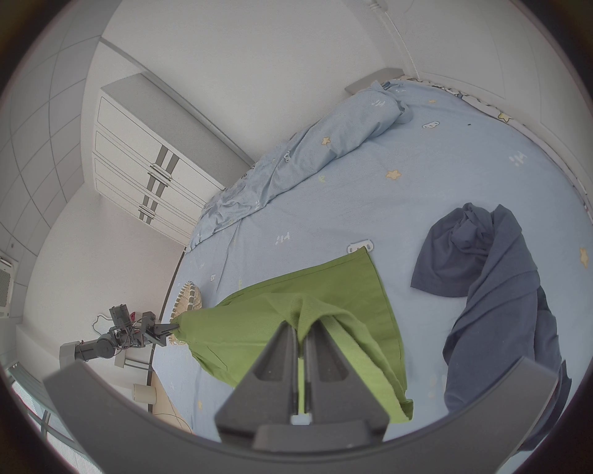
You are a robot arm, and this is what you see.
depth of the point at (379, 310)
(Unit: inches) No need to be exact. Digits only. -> 8
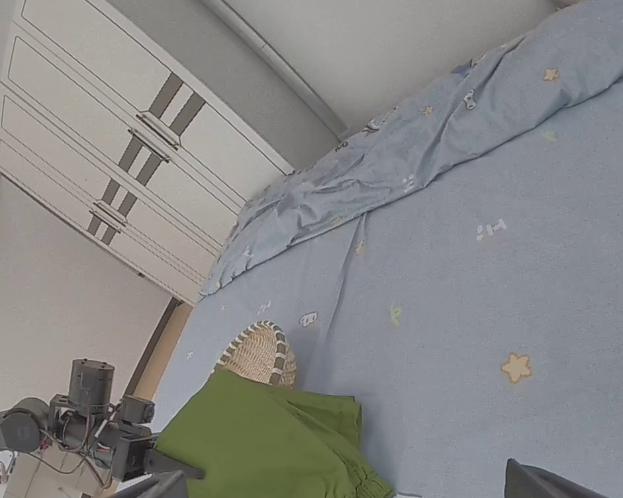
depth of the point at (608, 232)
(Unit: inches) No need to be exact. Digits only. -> 13
